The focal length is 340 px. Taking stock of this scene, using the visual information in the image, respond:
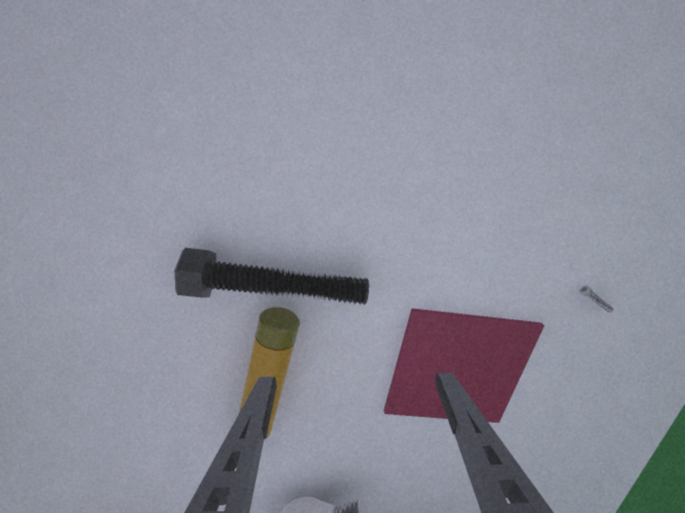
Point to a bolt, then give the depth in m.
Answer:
[210,275], 0.133 m

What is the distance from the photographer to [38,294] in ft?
0.487

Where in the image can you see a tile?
[464,353]

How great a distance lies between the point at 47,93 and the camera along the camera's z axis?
118 mm

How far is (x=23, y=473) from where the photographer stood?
19.3cm

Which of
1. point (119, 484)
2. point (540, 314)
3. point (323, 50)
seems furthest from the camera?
point (119, 484)

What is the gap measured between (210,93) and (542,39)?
0.385 feet

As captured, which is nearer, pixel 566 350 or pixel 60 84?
pixel 60 84

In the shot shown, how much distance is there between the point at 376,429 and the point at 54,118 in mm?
204

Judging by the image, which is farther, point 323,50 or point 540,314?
point 540,314

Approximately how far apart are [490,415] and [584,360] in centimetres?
5.7

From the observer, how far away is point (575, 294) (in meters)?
0.161

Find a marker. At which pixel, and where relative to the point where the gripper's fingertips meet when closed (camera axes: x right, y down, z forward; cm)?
[272, 351], offset (-3.4, 0.2, 3.7)

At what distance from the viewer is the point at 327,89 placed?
12.1 cm

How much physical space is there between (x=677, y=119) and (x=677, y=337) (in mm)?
113

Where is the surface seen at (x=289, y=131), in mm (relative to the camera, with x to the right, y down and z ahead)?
(-20, -46, 126)

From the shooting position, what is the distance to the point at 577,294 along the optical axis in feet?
0.527

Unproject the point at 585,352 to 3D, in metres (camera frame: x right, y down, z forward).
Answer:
(0.126, 0.050, 0.175)

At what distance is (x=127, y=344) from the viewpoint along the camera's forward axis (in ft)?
0.528

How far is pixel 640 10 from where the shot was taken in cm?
11.5
